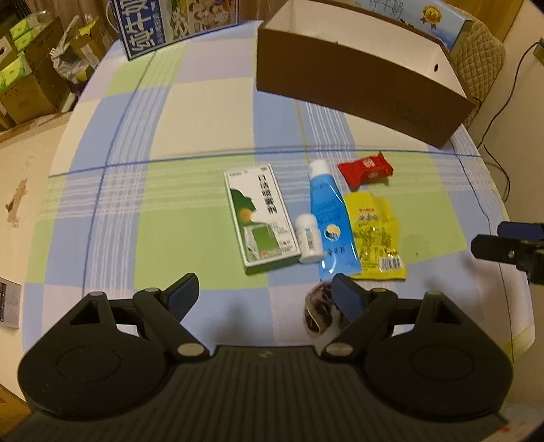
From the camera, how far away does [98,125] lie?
345mm

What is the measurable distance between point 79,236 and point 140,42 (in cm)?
42.3

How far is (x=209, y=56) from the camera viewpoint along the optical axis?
1.417 ft

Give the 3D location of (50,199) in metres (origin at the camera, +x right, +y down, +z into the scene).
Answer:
(-0.331, -0.025, 0.284)

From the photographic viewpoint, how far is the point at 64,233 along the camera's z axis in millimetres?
266

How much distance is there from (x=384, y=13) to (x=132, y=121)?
61.2cm

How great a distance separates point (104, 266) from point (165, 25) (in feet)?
1.618

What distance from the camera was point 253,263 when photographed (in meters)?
0.237

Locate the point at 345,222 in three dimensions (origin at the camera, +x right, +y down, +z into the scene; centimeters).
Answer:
(8.8, 0.7, 27.1)

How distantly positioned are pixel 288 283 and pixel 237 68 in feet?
1.267

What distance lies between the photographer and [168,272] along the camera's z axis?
10.16 inches

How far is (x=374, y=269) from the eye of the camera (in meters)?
0.258

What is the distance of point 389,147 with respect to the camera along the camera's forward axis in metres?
0.353

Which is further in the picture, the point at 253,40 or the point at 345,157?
the point at 253,40

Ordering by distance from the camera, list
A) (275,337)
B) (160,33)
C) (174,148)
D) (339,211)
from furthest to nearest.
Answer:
(160,33), (174,148), (339,211), (275,337)

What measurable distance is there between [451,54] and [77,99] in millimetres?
1417

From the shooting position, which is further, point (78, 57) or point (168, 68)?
point (78, 57)

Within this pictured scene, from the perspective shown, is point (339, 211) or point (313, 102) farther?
point (313, 102)

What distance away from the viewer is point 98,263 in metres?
0.254

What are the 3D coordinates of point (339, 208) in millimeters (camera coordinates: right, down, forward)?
(83, -8, 278)

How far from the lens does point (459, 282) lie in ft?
0.856

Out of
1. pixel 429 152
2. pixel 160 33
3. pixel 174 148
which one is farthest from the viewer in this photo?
pixel 160 33

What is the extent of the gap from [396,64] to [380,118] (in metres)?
0.107
